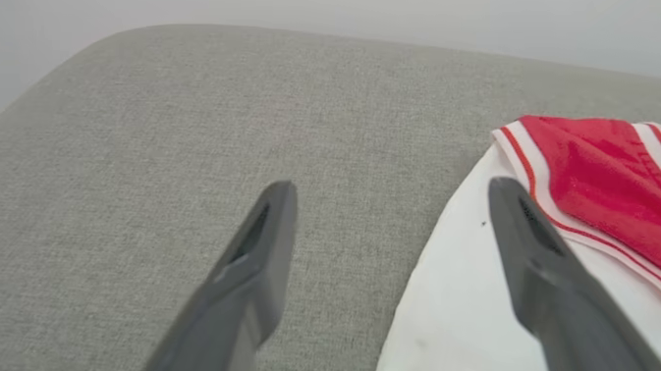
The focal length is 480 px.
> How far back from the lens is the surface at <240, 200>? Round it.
10 inches
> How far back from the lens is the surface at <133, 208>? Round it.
11 inches
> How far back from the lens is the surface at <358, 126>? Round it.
12 inches
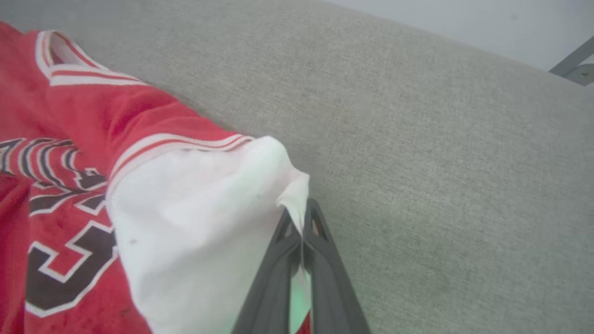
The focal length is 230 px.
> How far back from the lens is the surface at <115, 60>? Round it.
8 inches
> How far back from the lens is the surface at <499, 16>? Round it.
13 inches
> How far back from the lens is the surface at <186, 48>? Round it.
8 inches
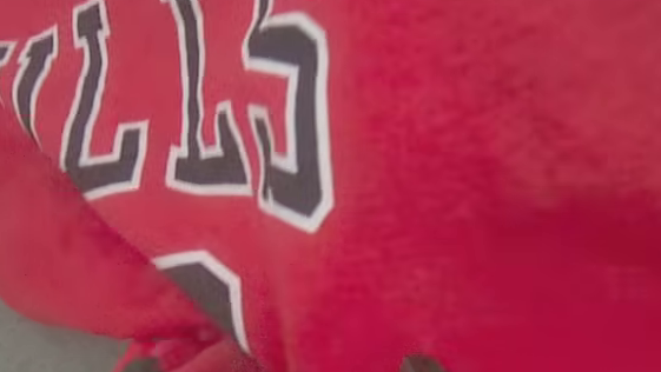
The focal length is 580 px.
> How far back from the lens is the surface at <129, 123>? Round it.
6 inches
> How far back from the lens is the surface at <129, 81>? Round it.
7 inches
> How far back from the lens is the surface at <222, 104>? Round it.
6 inches
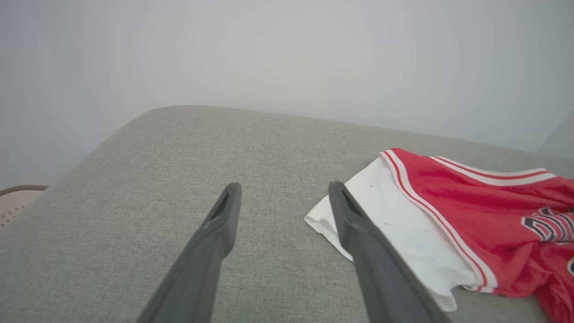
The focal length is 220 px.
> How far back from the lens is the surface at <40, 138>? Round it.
23 inches
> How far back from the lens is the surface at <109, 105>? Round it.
23 inches
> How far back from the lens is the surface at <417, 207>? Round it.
9 inches
